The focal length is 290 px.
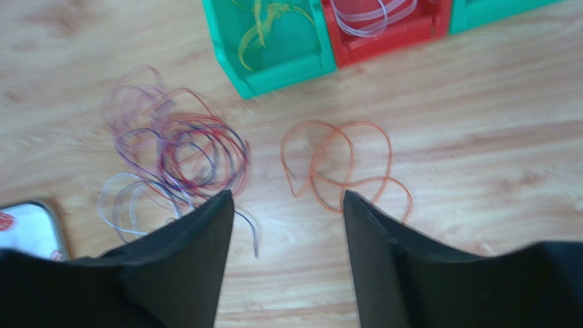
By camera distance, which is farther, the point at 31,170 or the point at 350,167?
the point at 31,170

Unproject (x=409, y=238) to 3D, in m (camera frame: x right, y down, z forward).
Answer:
(0.035, 0.022, 0.084)

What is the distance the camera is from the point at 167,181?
43.2 centimetres

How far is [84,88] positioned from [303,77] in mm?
349

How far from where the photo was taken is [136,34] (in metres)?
0.421

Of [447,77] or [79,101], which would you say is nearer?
[447,77]

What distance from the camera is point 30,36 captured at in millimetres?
461

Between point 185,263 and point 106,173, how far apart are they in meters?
0.454

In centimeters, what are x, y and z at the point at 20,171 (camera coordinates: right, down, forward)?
(-45.3, 1.4, 49.3)

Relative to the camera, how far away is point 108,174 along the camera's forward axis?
456 millimetres

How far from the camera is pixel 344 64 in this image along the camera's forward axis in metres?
0.335

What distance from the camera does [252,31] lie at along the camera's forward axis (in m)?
0.372

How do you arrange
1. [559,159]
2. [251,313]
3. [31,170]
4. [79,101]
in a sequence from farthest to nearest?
[31,170] → [79,101] → [251,313] → [559,159]

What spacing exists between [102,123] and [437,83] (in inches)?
18.72

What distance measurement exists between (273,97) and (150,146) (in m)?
0.201

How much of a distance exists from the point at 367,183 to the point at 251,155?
158 mm

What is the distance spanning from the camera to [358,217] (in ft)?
0.360

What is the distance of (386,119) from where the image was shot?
36.0cm

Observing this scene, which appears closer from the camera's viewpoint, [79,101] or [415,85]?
[415,85]

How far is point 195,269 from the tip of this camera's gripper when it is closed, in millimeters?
67

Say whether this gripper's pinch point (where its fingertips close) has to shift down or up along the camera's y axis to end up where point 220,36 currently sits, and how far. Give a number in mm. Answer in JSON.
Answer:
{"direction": "up", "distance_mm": 154}

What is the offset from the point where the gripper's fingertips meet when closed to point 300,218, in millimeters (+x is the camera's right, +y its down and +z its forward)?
(18, 57, 246)

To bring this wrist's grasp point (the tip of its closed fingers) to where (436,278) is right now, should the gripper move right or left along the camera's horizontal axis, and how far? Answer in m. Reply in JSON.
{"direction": "right", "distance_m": 0.027}

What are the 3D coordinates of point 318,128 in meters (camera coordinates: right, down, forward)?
(0.040, -0.044, 0.379)

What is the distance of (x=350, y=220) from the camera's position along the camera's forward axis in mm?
125

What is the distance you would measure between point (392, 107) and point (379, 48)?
7.2cm

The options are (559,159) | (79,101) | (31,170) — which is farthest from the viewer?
(31,170)
